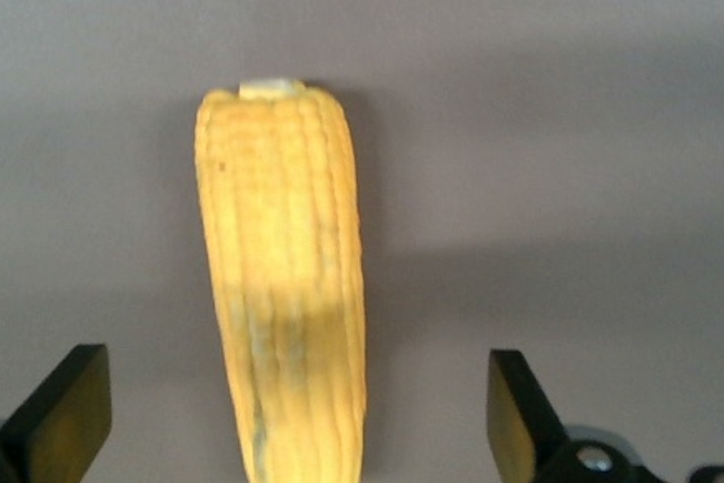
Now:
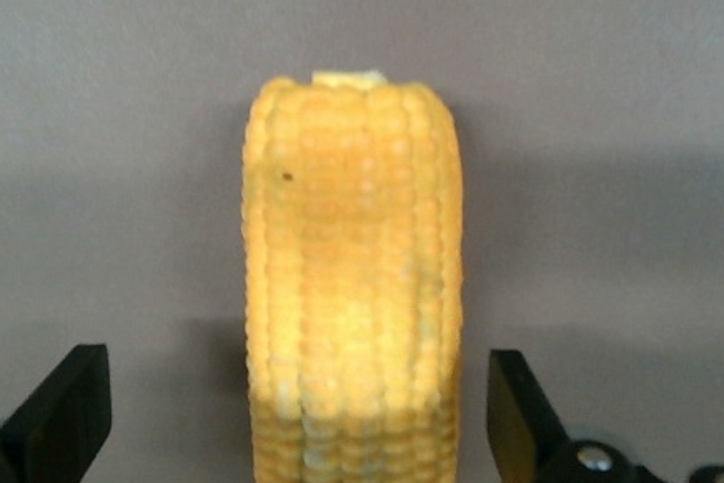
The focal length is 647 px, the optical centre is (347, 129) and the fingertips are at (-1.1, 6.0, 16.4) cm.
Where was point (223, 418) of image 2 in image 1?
[200, 336]
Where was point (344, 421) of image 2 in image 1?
[276, 326]
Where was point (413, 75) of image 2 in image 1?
[321, 69]
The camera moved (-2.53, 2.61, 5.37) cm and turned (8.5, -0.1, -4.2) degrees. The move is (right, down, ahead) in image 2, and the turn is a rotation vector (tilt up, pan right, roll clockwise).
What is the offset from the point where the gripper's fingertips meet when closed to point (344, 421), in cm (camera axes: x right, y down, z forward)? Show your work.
In image 1: (276, 326)
Lens distortion: small
Corrected for the turn = (276, 326) rotated by (-8.5, 0.1, 4.2) degrees = (254, 430)
Parallax in x = 254 - 344 = -90 px
Pixels from centre = 254 - 347 = -93 px
Depth = (focal length × move right - pixels from centre × move ahead) / parallax = (647 × (-2.53) - (-93) × 5.37) / (-90) = (-1636.91 - (-499.41)) / (-90) = -1137.5 / (-90) = 12.6 cm
Right of the camera = (x - centre x) × depth / focal length = (344 - 347) × 12.6 / 647 = -0.1 cm
Down from the camera = (y - centre y) × depth / focal length = (421 - 129) × 12.6 / 647 = 5.7 cm
Offset = (right, down, depth) - fingertips = (-0.1, 5.7, 12.6) - (-1.1, 6.0, 16.4) = (1.0, -0.3, -3.8) cm
Would the fingertips close on that exact spot? maybe
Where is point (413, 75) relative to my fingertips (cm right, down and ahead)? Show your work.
In image 1: (321, 69)
Lens distortion: small
Corrected for the turn = (321, 69) rotated by (-8.5, 0.1, 4.2) degrees = (323, 163)
Parallax in x = 323 - 413 = -90 px
Pixels from centre = 323 - 347 = -24 px
Depth = (focal length × move right - pixels from centre × move ahead) / parallax = (647 × (-2.53) - (-24) × 5.37) / (-90) = (-1636.91 - (-128.88)) / (-90) = -1508.03 / (-90) = 16.8 cm
Right of the camera = (x - centre x) × depth / focal length = (413 - 347) × 16.8 / 647 = 1.7 cm
Down from the camera = (y - centre y) × depth / focal length = (75 - 129) × 16.8 / 647 = -1.4 cm
Offset = (right, down, depth) - fingertips = (1.7, -1.4, 16.8) - (-1.1, 6.0, 16.4) = (2.8, -7.4, 0.4) cm
Would the fingertips close on that exact spot? no
